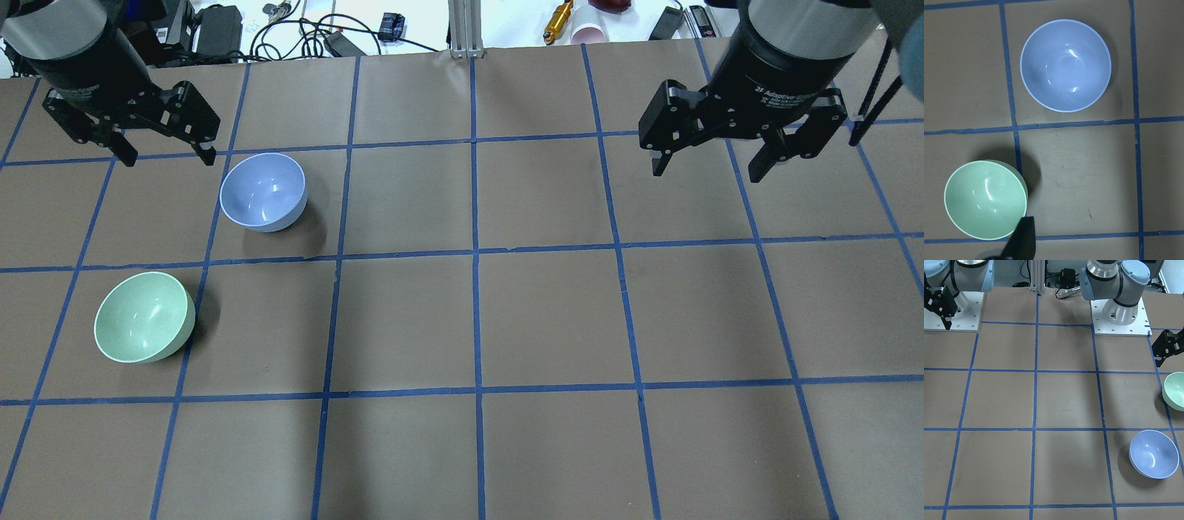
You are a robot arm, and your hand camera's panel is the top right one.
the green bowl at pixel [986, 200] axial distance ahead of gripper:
13.2 inches
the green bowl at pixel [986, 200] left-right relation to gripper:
Left
